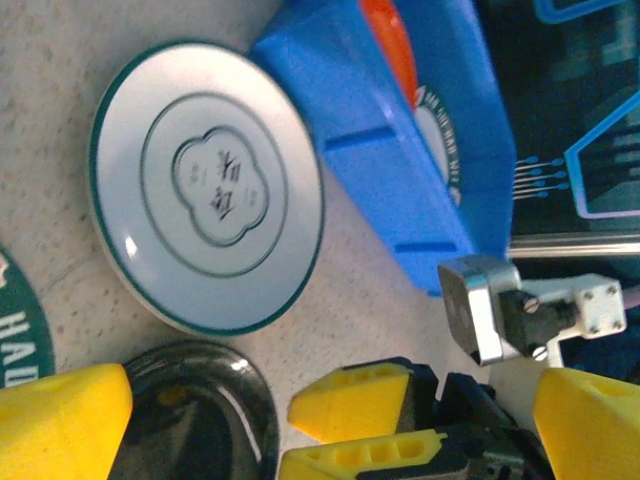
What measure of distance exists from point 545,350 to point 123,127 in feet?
0.72

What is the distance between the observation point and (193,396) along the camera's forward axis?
0.773 ft

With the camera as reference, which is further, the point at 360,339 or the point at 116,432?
the point at 360,339

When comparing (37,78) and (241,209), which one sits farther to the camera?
(241,209)

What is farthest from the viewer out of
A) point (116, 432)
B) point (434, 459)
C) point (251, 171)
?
point (251, 171)

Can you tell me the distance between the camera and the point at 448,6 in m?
0.42

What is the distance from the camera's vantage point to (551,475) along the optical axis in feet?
0.48

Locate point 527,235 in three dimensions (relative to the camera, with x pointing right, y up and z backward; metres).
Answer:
(0.481, 0.010, -0.939)

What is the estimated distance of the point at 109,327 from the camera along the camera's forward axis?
0.21 metres

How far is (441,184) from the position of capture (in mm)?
319

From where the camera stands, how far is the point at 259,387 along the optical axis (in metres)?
0.26

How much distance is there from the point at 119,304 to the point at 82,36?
0.14m

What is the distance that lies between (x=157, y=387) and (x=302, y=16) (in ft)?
0.76

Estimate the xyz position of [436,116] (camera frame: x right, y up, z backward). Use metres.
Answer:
(0.147, 0.156, -0.512)

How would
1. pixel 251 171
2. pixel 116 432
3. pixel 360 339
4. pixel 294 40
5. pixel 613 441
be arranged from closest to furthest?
pixel 613 441 → pixel 116 432 → pixel 294 40 → pixel 251 171 → pixel 360 339

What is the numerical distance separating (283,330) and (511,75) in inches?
20.57

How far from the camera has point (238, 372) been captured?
0.826 ft

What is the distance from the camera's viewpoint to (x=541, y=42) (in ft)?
1.77

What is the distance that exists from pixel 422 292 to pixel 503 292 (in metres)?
0.36

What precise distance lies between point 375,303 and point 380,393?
0.705ft

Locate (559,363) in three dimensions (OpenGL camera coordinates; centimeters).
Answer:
(9.5, -4.9, -16.1)

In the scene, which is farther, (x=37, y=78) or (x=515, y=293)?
(x=37, y=78)

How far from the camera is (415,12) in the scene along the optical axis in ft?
1.42
